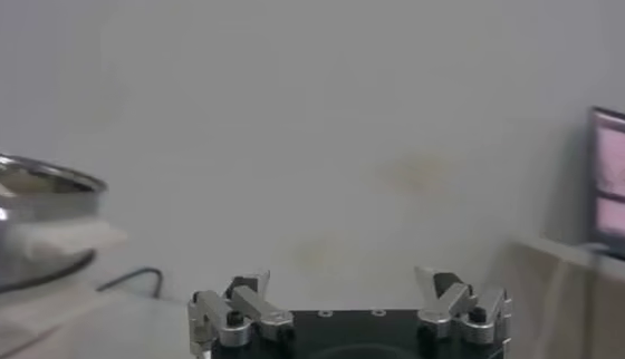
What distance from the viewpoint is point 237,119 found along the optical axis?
26.88 inches

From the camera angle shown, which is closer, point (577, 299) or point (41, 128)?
point (577, 299)

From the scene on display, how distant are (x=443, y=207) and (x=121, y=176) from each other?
0.598 meters

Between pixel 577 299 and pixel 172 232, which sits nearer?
pixel 577 299

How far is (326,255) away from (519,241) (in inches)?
13.71

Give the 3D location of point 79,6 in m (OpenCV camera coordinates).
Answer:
(-0.422, -0.315, 0.689)

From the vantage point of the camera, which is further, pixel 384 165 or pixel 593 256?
pixel 384 165

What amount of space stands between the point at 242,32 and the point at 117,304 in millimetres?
520

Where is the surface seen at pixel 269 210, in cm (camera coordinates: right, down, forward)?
(-7.8, 5.7, 67.8)

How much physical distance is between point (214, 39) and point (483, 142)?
53.4 cm

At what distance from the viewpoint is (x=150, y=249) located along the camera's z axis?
67.6 cm

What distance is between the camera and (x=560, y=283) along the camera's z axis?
495 mm

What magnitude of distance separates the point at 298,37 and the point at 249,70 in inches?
4.30

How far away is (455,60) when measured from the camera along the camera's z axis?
68.2 centimetres

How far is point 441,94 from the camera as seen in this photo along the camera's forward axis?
2.233 feet

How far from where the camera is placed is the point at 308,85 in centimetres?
68.2

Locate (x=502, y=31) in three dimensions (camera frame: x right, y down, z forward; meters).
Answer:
(0.359, -0.278, 0.683)

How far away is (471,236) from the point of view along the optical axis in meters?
0.675

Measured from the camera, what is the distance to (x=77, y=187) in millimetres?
439

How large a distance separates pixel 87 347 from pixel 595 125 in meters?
0.871

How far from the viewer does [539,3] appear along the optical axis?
685mm
